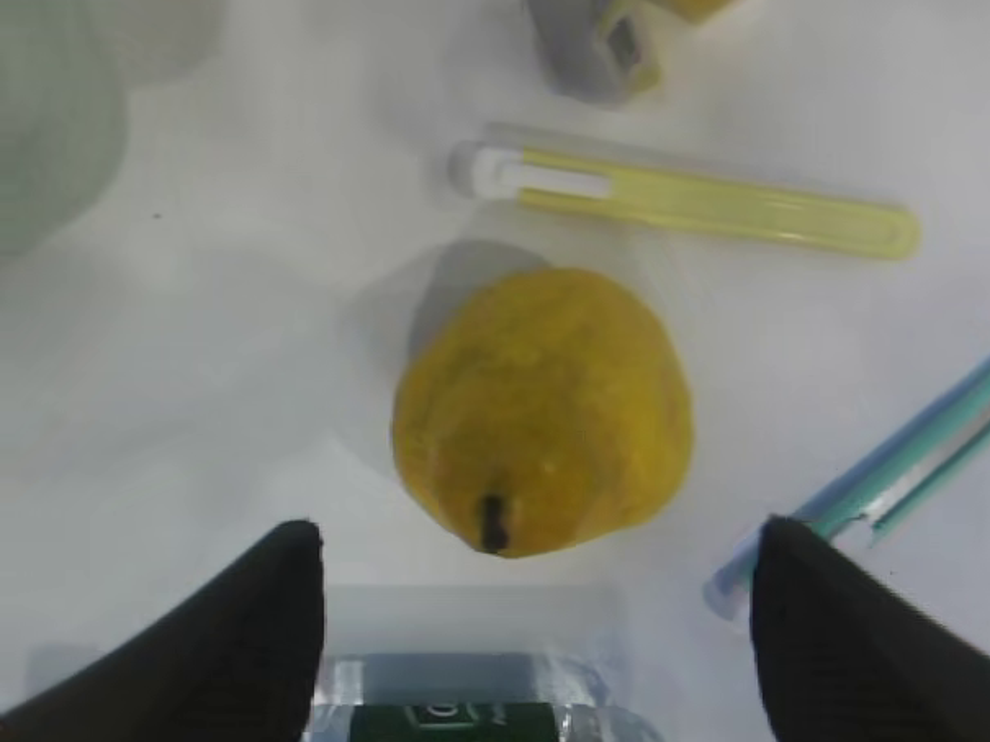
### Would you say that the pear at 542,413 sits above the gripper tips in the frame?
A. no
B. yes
B.

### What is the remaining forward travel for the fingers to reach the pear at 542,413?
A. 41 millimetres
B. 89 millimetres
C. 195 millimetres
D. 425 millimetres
A.

